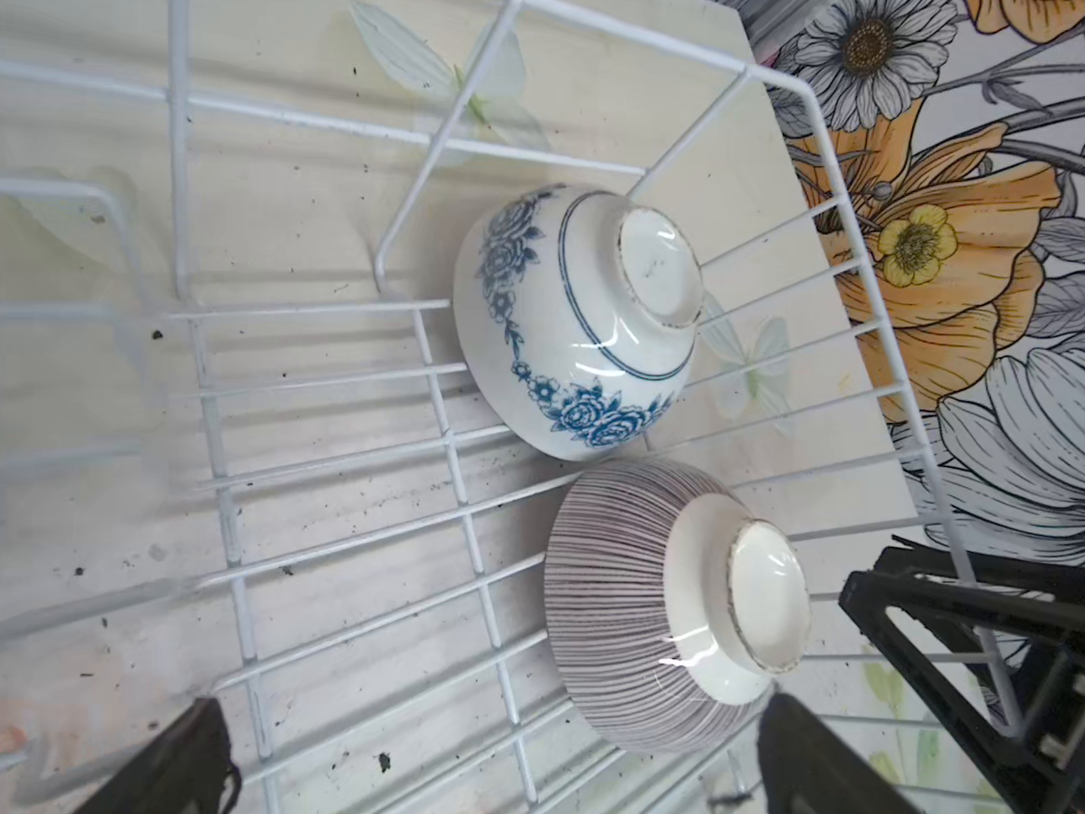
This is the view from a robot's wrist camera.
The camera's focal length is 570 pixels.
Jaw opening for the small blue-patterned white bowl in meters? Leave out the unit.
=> 0.096
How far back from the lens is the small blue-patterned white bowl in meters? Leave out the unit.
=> 0.199
